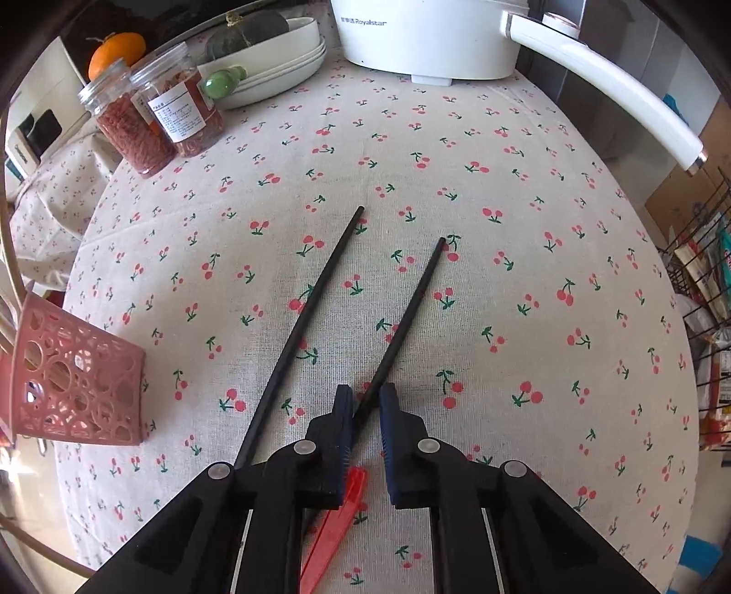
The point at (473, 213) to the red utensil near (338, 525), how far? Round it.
My estimate is 0.19 m.
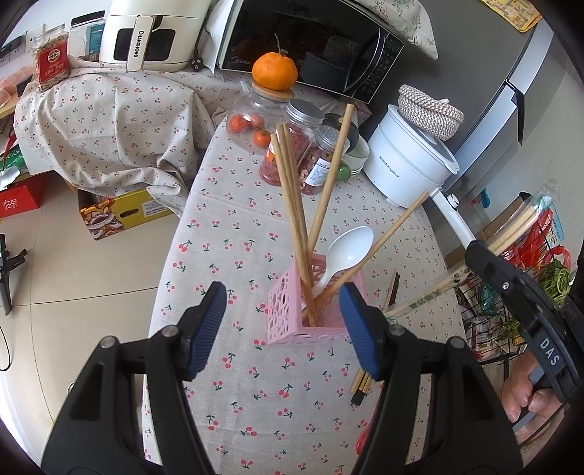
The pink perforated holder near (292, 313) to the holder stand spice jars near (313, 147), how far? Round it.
My estimate is 0.26 m.
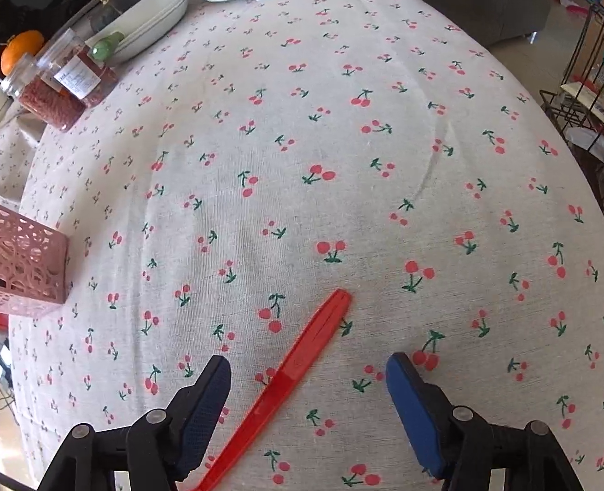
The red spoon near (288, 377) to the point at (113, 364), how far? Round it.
My estimate is 0.12 m.
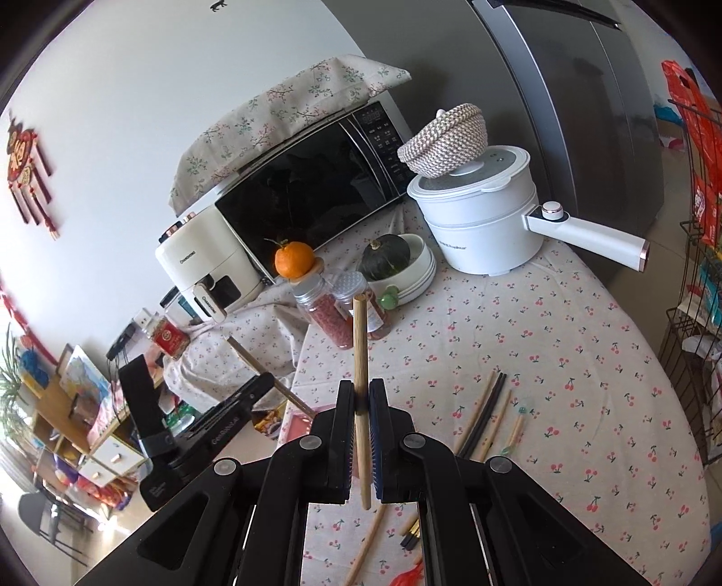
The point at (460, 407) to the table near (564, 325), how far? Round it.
My estimate is 0.19 m.
